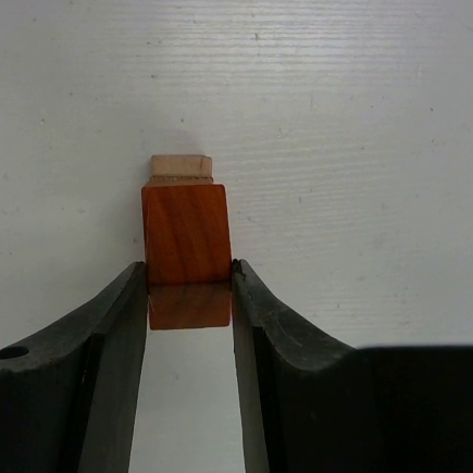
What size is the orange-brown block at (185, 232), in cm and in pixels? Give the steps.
Actual span ≈ 3.7 cm
Edges: (181, 185), (191, 283)
Apparent span = √((191 − 181)² + (283 − 185)²) = 99 px
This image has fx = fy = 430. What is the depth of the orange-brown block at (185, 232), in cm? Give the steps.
Depth = focal length × actual span / apparent span = 430 × 3.7 / 99 = 16.1 cm
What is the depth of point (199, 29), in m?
0.23
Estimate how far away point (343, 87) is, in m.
0.24
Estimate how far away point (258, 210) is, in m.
0.25
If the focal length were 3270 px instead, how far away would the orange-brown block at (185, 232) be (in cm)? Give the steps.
Depth = focal length × actual span / apparent span = 3270 × 3.7 / 99 = 122.2 cm
